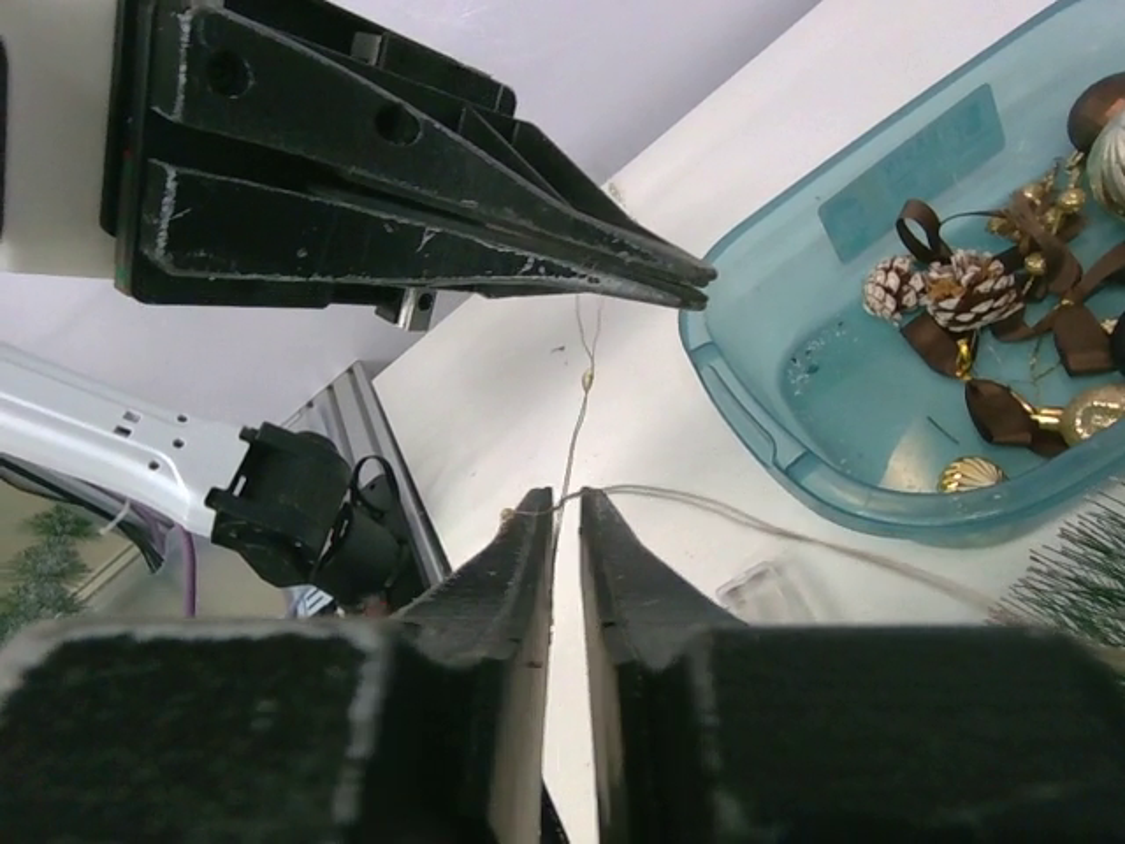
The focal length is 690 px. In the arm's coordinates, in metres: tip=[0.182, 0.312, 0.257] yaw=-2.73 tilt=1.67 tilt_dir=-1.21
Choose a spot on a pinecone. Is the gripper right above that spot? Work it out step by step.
Pinecone: pixel (892, 289)
Going straight down, the gripper lands at: (844, 807)
Gap right in the picture ≈ 0.111 m
Gap up in the picture ≈ 0.253 m
Picture right, in the arm's axes = (cos(yaw), sin(yaw)) = (cos(-2.73), sin(-2.73)) = (-0.916, -0.400)
Picture up, in the arm's axes = (-sin(yaw), cos(yaw)) = (0.400, -0.916)
Move = gap right × picture right + gap up × picture up = 0.111 × (-0.916, -0.400) + 0.253 × (0.400, -0.916) = (0.000, -0.276) m
New position = tip + move = (0.182, 0.312) + (0.000, -0.276) = (0.182, 0.036) m
Distance to move = √(0.000² + (-0.276)²) = 0.276 m
Lined up (within 0.02 m)? 0.276 ≥ 0.02, so no
